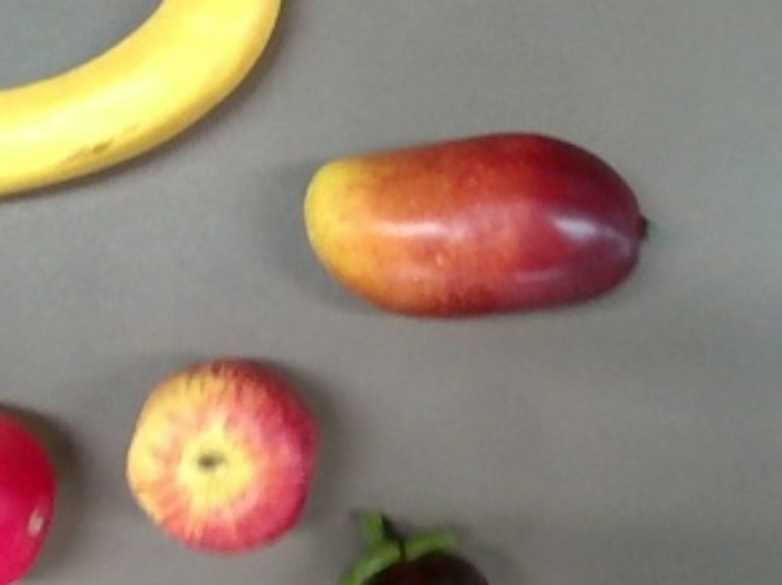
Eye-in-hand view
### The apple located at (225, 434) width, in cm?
6.4 cm

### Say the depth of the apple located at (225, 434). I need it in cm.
36.4 cm

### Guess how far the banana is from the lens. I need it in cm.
37.0 cm

